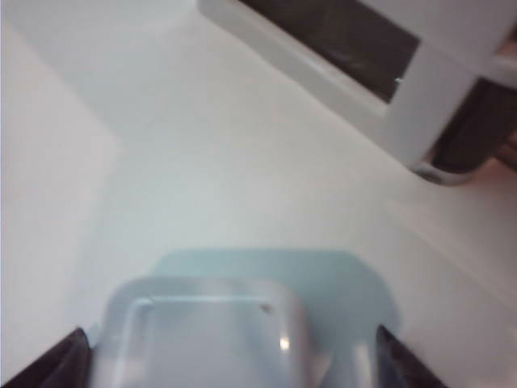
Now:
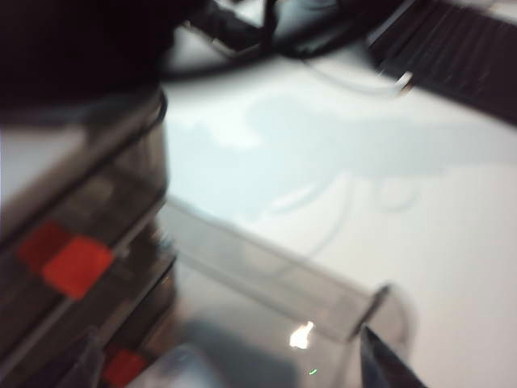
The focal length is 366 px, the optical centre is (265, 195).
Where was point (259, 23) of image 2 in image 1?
out of view
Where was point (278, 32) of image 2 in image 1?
out of view
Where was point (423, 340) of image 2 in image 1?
out of view
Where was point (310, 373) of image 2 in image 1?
out of view
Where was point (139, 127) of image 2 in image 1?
moved
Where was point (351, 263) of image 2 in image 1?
out of view
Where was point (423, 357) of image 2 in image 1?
out of view
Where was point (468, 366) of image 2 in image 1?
out of view
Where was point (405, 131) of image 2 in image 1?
out of view
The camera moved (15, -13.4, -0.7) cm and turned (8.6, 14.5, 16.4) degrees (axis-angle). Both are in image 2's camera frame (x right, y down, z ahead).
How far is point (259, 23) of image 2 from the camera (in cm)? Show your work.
Match in image 1: out of view, so can't triangulate
Depth by eye ≈ 51.6 cm
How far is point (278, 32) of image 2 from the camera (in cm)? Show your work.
Match in image 1: out of view, so can't triangulate
Depth by eye ≈ 49.8 cm
